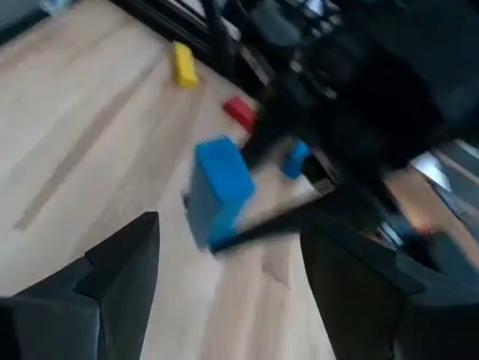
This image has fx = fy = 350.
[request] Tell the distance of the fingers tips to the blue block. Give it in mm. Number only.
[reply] 43
